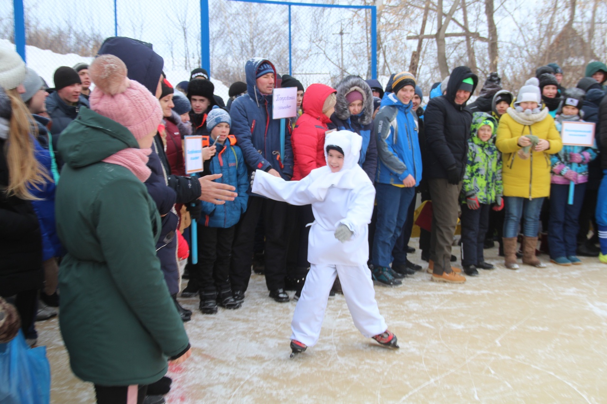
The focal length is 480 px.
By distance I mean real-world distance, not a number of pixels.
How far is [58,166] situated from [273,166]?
192 centimetres

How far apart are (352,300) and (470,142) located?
3.07m

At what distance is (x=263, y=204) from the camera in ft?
15.5

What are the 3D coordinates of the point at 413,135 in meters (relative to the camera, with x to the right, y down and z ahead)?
(1.19, -0.72, 5.23)

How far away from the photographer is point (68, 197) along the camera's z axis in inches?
68.2

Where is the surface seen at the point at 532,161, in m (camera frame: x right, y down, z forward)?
(2.78, -0.49, 5.85)

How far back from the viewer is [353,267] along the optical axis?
3.40 m

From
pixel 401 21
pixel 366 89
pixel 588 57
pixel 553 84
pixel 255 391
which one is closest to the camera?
pixel 255 391

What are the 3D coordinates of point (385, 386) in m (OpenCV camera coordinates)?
(0.51, 1.14, 2.98)

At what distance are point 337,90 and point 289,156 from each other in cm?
86

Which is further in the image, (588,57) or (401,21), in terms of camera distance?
(401,21)

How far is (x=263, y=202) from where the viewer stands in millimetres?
4699

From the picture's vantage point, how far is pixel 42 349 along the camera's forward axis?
2.14m

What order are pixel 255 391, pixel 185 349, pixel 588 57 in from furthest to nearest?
1. pixel 588 57
2. pixel 255 391
3. pixel 185 349

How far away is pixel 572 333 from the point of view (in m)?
3.86

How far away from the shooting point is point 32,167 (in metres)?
2.51

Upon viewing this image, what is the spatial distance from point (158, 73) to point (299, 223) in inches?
103

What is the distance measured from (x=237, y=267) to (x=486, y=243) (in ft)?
13.5

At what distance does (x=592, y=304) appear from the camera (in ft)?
14.9

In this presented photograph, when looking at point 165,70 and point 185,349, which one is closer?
point 185,349

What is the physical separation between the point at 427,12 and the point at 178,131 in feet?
44.4

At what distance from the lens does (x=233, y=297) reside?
14.7 ft

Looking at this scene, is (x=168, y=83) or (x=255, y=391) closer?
(x=255, y=391)
